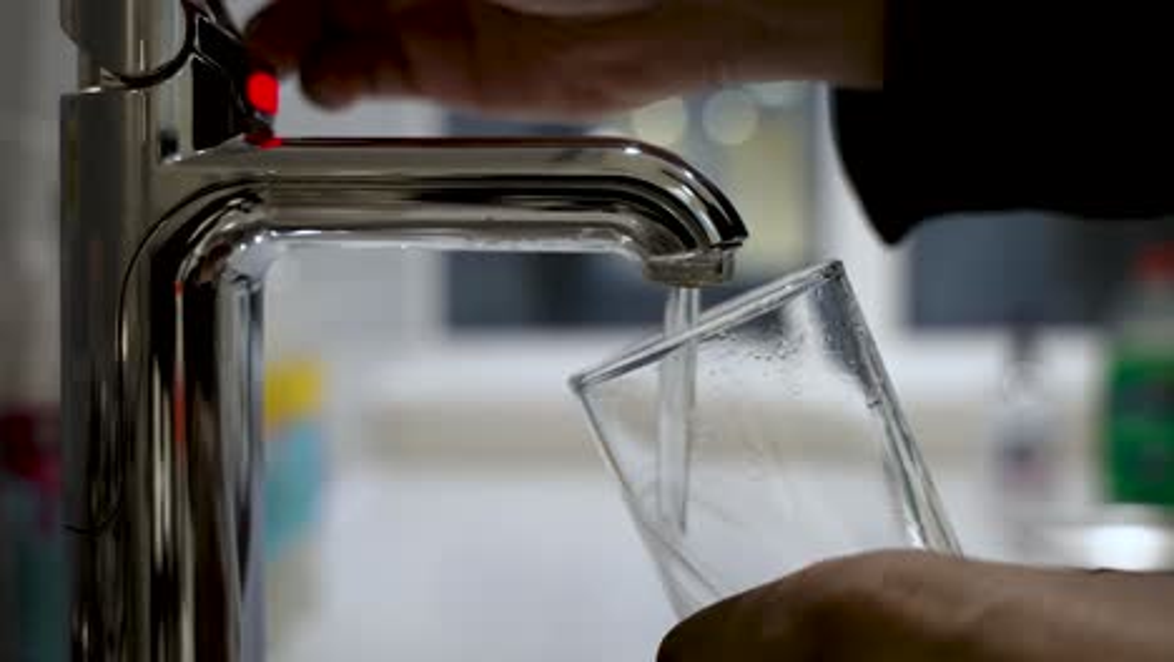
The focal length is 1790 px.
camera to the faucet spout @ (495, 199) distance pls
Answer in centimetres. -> About 44.4 cm.
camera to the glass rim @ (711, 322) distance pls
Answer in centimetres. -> About 45.2 cm.
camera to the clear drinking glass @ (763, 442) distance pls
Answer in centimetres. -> About 46.6 cm.
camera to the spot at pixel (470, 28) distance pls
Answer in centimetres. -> About 55.9 cm.
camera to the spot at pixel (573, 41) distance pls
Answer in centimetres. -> About 56.6 cm.
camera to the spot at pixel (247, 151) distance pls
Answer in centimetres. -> About 45.2 cm.
